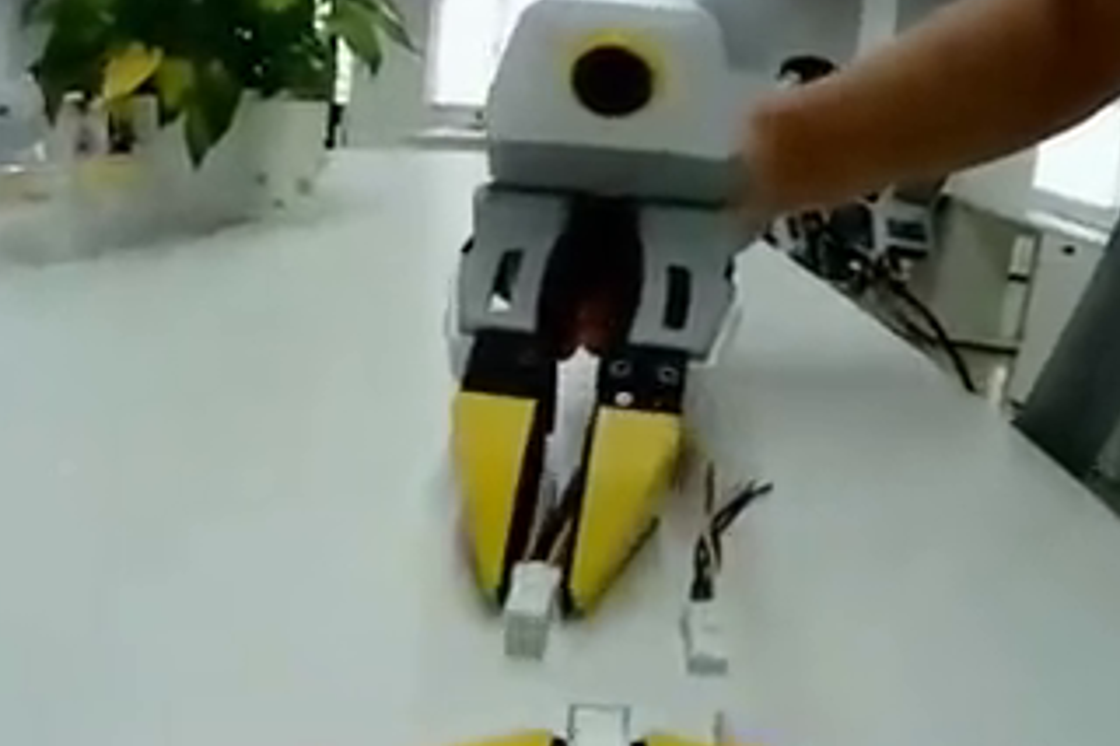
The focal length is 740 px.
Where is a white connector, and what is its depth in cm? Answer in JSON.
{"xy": [533, 590], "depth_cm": 15.7}
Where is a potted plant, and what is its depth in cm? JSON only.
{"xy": [208, 22], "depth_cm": 49.6}
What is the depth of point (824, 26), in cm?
523.3
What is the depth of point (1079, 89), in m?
0.280
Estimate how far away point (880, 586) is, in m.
0.186
